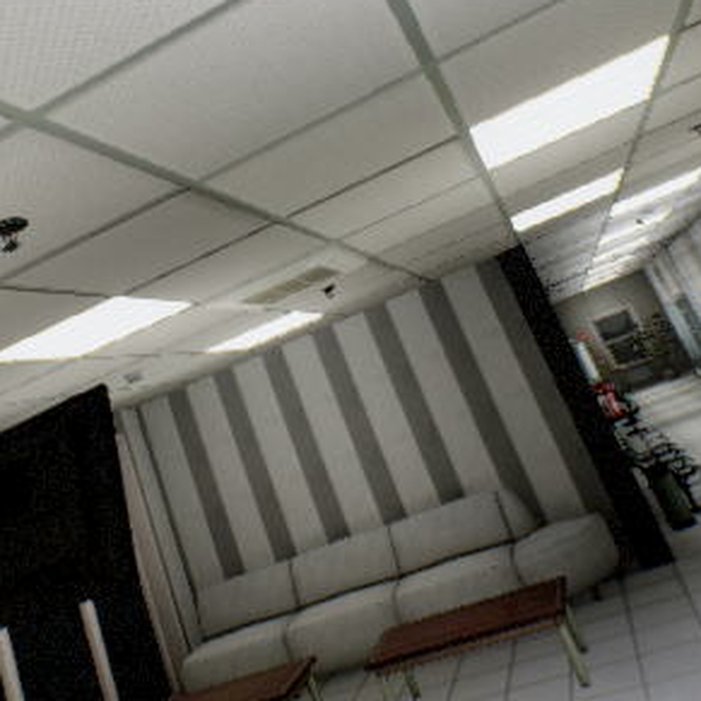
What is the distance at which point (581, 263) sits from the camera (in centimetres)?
1426

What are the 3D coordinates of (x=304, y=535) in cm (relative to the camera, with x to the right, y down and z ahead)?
(-56, 197, 915)

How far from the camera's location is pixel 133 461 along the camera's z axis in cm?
926

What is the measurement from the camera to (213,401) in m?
9.39

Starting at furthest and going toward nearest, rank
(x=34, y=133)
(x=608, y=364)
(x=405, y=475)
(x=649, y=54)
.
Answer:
1. (x=608, y=364)
2. (x=405, y=475)
3. (x=649, y=54)
4. (x=34, y=133)

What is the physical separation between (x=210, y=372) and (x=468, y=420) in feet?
9.53

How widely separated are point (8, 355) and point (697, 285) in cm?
1657

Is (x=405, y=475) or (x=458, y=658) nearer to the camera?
(x=458, y=658)

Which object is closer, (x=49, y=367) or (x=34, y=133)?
(x=34, y=133)

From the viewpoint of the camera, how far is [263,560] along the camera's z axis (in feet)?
30.4

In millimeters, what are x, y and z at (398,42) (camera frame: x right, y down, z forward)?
(155, -990, 2355)

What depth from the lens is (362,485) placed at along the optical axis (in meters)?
8.97

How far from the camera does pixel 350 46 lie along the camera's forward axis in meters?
2.25

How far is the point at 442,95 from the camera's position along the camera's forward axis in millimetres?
3028

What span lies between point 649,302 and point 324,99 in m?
24.4

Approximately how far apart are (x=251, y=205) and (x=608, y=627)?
527 cm

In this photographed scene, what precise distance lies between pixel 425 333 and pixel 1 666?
5.06 meters

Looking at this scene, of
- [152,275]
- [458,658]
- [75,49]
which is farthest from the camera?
[458,658]

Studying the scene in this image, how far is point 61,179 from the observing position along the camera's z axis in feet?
7.78

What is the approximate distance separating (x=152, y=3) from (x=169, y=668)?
8.48m

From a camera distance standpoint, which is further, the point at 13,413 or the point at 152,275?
the point at 13,413

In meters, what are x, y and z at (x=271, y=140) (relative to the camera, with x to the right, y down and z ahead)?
(-0.30, -0.78, 2.75)

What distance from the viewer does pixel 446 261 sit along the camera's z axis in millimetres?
7555
